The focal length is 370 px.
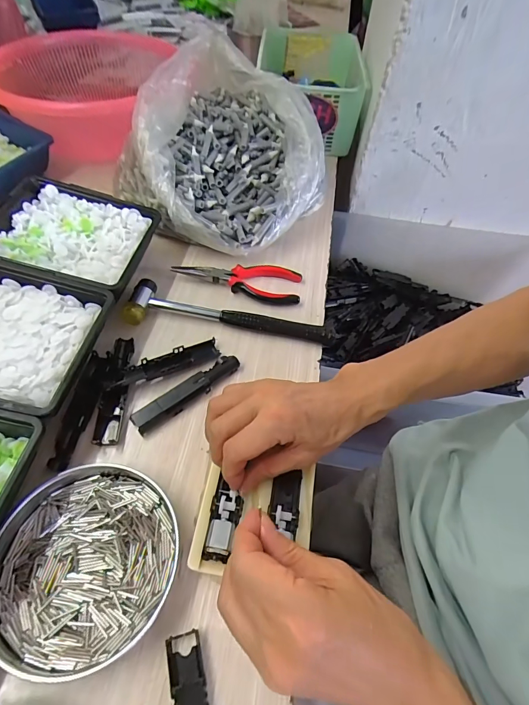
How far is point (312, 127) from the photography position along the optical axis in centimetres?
49.3

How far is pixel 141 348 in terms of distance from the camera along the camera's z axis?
0.418 metres

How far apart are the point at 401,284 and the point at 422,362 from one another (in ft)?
1.498

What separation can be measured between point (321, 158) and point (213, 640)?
1.746ft

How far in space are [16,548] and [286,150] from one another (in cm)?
53.2

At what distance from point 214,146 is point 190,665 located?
1.850 feet

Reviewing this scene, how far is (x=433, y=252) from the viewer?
27.89 inches

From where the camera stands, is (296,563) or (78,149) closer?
(296,563)

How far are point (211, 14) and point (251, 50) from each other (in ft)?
1.716

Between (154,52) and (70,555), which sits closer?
(70,555)

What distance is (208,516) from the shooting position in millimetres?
292

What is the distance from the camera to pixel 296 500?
0.993ft

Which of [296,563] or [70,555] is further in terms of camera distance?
[70,555]

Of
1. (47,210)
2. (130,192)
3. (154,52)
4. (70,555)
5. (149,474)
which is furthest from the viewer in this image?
(154,52)

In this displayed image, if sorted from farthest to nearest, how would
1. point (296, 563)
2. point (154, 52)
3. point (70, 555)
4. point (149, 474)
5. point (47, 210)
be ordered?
point (154, 52) → point (47, 210) → point (149, 474) → point (70, 555) → point (296, 563)

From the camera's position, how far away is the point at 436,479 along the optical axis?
36.9 centimetres

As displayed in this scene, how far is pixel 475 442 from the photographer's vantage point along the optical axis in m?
0.395

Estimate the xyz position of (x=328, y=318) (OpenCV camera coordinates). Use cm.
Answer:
(11.9, -6.3, 68.1)

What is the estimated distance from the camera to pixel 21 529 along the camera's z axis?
294 mm

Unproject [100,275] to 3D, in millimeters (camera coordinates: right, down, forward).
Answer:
(-181, -85, 407)

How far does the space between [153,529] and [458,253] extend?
2.285 ft

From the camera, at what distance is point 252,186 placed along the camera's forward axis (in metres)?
0.514

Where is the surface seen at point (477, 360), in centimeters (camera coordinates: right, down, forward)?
(18.2, 0.7, 31.4)
